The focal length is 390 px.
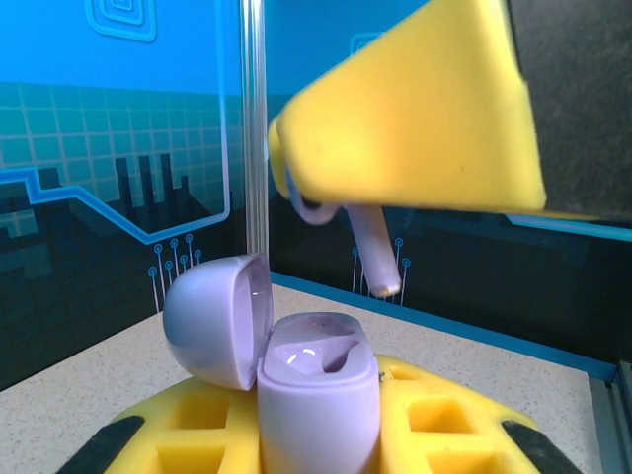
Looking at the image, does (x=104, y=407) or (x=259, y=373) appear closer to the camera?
(x=259, y=373)

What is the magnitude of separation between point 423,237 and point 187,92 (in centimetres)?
51.9

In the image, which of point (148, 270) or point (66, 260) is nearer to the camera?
point (66, 260)

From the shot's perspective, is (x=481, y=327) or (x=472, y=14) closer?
(x=472, y=14)

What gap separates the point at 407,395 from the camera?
0.215ft

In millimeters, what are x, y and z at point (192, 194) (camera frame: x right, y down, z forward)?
(-246, -84, 762)

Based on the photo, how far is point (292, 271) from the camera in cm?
92.6

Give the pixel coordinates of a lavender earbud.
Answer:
[377, 250]

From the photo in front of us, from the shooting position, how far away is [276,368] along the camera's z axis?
0.191 ft

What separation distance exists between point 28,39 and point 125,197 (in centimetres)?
24.8

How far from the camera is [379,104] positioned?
0.183ft

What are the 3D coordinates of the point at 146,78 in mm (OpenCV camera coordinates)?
(-283, -264, 637)

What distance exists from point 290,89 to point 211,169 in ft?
0.768

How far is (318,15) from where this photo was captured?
72.7cm

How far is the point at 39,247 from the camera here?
0.539m

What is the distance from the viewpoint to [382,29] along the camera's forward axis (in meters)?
0.675

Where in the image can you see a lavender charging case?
[318, 396]

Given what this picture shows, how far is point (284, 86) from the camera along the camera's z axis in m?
0.806

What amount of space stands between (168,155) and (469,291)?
61.0cm
